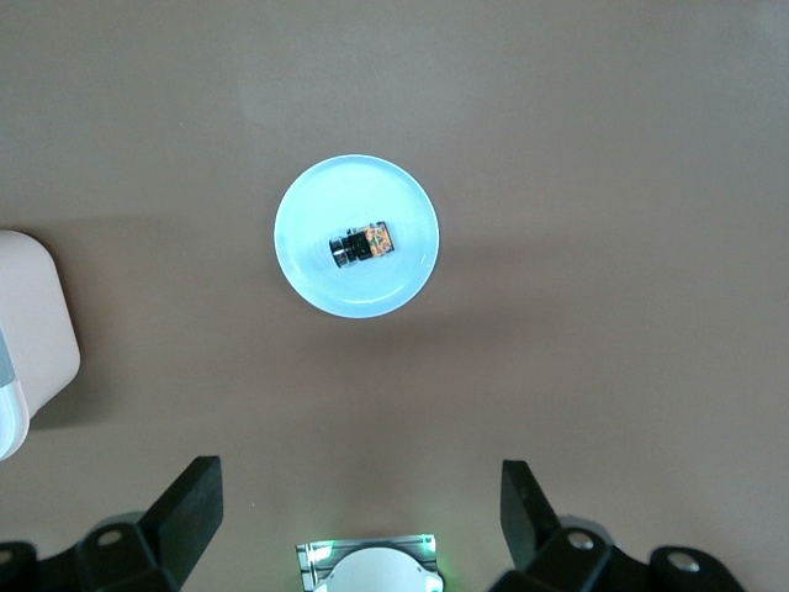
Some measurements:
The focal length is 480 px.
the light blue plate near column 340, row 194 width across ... 185 millimeters
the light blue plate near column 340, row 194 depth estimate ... 536 millimeters
